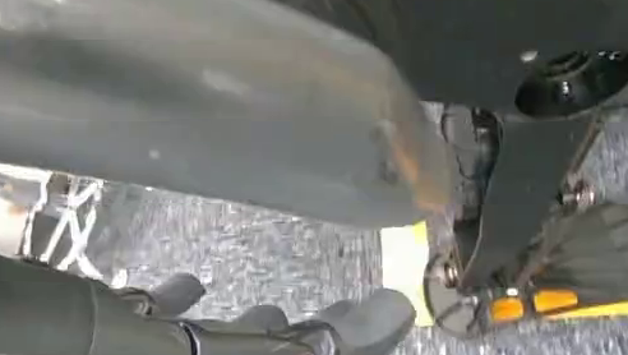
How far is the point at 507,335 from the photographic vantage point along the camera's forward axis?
63.5 centimetres

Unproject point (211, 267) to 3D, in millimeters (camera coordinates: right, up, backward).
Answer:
(-184, -159, -970)

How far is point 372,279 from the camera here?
779 millimetres

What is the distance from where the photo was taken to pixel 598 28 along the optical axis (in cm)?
22.9

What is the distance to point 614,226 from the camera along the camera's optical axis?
58.5 cm

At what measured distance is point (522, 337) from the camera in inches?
24.61

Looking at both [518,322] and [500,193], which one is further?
[518,322]

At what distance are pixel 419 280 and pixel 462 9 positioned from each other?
1.866 feet

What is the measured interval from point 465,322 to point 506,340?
0.046m

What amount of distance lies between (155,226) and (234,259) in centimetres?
24.2

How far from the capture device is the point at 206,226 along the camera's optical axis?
39.89 inches

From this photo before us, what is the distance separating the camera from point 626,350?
56.5 cm

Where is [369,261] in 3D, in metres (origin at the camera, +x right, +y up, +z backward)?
(0.076, -0.118, -0.793)

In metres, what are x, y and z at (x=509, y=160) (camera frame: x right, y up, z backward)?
(0.113, 0.010, -0.333)

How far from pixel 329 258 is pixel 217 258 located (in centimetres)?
23.5

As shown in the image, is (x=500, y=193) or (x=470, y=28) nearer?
(x=470, y=28)

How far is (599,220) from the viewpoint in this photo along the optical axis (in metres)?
0.596

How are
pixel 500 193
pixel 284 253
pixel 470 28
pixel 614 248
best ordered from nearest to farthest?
1. pixel 470 28
2. pixel 500 193
3. pixel 614 248
4. pixel 284 253

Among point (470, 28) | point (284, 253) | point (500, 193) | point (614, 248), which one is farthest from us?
point (284, 253)

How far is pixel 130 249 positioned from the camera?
1.118 meters

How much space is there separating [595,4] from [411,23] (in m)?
0.071

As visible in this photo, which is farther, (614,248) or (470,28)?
(614,248)

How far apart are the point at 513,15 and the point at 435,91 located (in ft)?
0.161
